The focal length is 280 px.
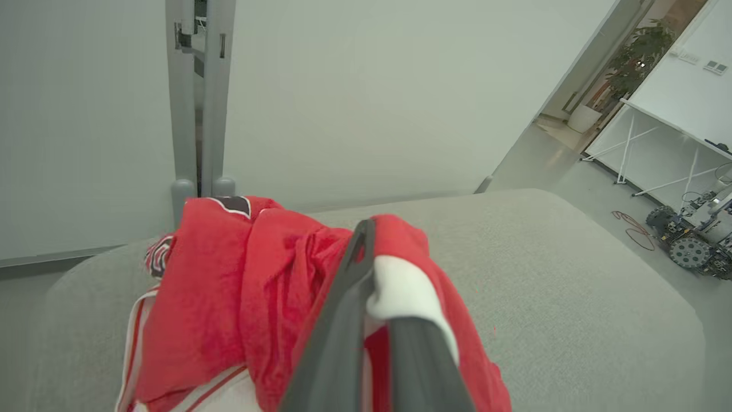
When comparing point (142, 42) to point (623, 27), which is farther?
point (623, 27)

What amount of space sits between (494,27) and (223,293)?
75.2 cm

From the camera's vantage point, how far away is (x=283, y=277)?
18.6 centimetres

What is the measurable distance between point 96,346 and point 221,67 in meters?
0.405

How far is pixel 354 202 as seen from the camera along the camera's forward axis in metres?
0.823

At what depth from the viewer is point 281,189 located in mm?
663

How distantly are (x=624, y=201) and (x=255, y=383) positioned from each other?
3516mm

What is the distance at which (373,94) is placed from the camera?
0.601m

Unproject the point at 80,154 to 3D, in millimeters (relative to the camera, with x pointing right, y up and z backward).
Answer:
(-446, 79, -418)

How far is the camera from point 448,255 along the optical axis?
410mm

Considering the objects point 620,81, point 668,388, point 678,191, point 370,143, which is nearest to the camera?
point 668,388

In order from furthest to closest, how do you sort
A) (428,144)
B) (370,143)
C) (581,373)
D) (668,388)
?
(428,144) → (370,143) → (668,388) → (581,373)

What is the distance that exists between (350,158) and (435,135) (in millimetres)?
263

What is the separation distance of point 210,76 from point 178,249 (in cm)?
37.9

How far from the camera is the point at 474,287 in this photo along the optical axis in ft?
1.232

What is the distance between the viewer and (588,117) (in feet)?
12.402

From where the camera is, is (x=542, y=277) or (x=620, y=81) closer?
(x=542, y=277)

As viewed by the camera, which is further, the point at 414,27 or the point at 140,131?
the point at 414,27

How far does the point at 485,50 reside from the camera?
66.0cm

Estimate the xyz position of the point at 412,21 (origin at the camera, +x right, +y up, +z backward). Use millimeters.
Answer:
(91, 353, -531)

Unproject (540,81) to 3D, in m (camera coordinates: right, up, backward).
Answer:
(0.540, 0.381, -0.848)

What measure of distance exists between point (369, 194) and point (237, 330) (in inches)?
26.64

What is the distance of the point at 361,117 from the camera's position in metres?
0.629
